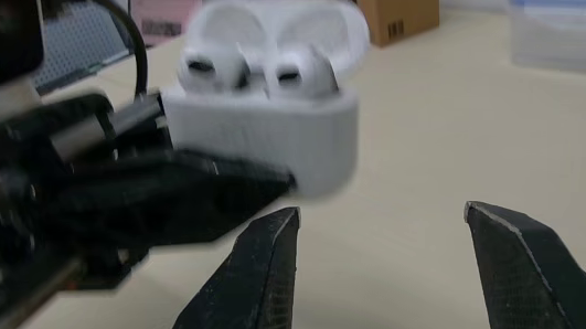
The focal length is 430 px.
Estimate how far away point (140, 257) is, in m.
0.164
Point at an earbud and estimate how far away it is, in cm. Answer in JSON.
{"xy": [297, 72], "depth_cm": 12.0}
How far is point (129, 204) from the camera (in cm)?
12.2
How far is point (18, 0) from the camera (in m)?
0.142
